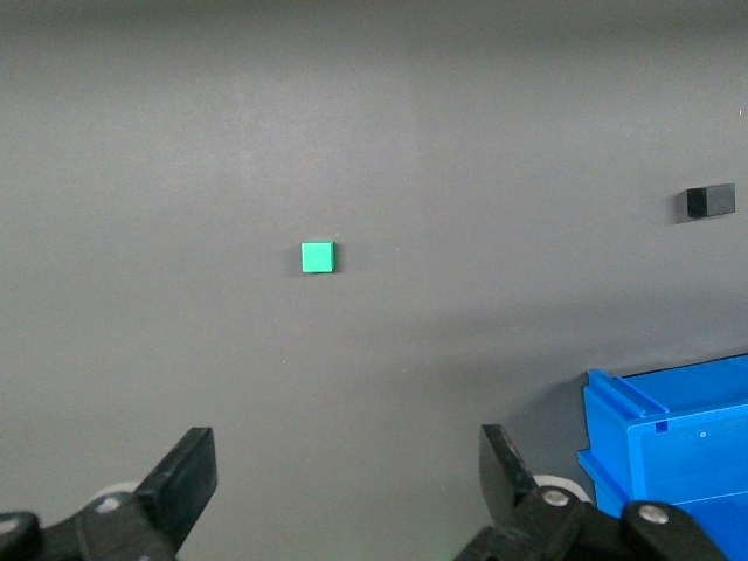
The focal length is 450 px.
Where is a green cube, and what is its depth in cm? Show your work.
Position in the image: (318, 254)
Opposite edges: (302, 257), (333, 257)
Apparent size = 333 - 302 = 31 px
Physical size ≈ 3.9 cm
Distance = focal length * physical size / apparent size = 450 * 3.9 / 31 = 56.6 cm
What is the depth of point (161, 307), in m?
0.590
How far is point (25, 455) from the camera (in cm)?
62.4
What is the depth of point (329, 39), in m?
0.535
